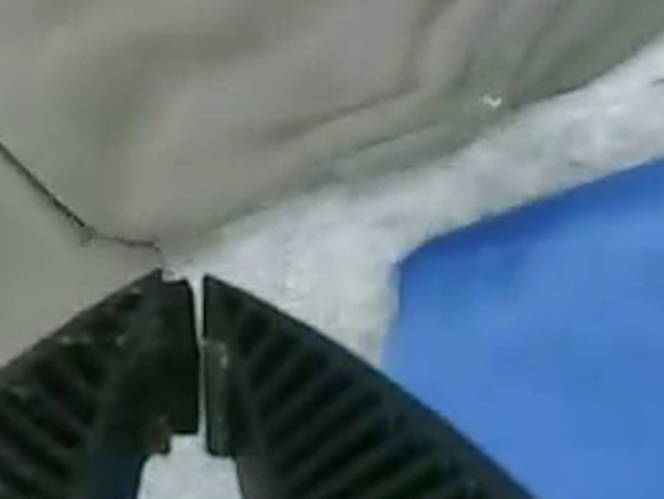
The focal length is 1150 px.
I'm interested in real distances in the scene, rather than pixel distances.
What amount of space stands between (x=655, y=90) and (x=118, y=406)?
10.5cm

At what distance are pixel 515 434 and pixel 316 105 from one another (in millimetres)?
59

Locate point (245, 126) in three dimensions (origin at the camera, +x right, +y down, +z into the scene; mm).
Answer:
(-14, -19, 181)

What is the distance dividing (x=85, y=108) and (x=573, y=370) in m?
0.085

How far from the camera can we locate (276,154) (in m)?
0.184

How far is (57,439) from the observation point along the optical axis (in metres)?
0.106

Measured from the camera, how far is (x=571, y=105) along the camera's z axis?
0.592ft

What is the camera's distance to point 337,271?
0.640 ft

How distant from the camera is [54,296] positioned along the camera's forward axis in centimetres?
19.7

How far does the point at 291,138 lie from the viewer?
0.182m

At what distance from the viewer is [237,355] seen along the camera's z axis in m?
0.122

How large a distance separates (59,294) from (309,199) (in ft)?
0.152

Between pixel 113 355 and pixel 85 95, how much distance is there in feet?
0.236

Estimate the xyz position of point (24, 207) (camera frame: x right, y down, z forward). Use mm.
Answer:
(-51, -7, 188)

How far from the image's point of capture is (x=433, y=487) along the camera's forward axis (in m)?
0.101

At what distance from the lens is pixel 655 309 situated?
0.571 feet

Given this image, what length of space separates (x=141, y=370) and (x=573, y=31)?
91 millimetres

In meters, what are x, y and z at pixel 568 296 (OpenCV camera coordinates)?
(0.034, 0.007, 0.172)
